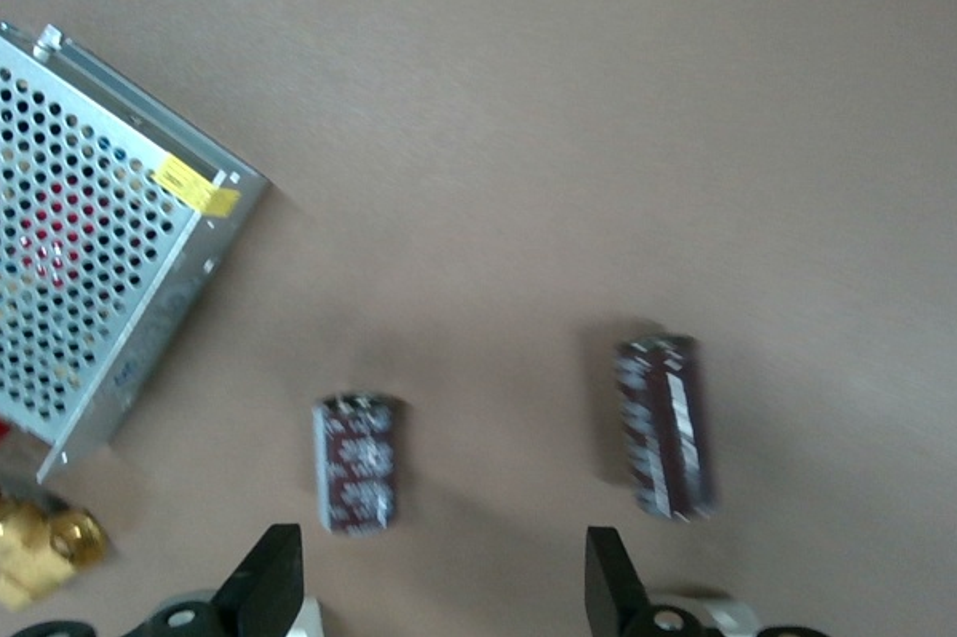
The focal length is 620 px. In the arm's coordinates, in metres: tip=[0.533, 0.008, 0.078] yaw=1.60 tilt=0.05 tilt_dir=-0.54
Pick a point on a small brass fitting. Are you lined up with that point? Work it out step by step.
Small brass fitting: pixel (27, 542)
Going straight down, the gripper lands at: (461, 464)
Error right in the image ≈ -0.168 m
Error up in the image ≈ -0.024 m
Image right, in the arm's axes = (cos(yaw), sin(yaw)) = (cos(1.60), sin(1.60)) = (-0.029, 1.000)
Image up, in the arm's axes = (-sin(yaw), cos(yaw)) = (-1.000, -0.029)
Move = error right × image right + error up × image up = -0.168 × (-0.029, 1.000) + (-0.024) × (-1.000, -0.029) = (0.029, -0.167) m
Goal = tip + move = (0.533, 0.008) + (0.029, -0.167) = (0.562, -0.159) m
Length of the move = √(0.029² + (-0.167)²) = 0.169 m
Lined up (within 0.02 m)? 0.169 ≥ 0.02, so no
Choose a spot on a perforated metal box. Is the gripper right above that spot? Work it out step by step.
Perforated metal box: pixel (77, 289)
Going straight down, the gripper lands at: (461, 464)
Error right in the image ≈ -0.129 m
Error up in the image ≈ 0.074 m
Image right, in the arm's axes = (cos(yaw), sin(yaw)) = (cos(1.60), sin(1.60)) = (-0.029, 1.000)
Image up, in the arm's axes = (-sin(yaw), cos(yaw)) = (-1.000, -0.029)
Move = error right × image right + error up × image up = -0.129 × (-0.029, 1.000) + 0.074 × (-1.000, -0.029) = (-0.070, -0.131) m
Goal = tip + move = (0.533, 0.008) + (-0.070, -0.131) = (0.463, -0.123) m
Length of the move = √((-0.070)² + (-0.131)²) = 0.149 m
Lined up (within 0.02 m)? 0.149 ≥ 0.02, so no
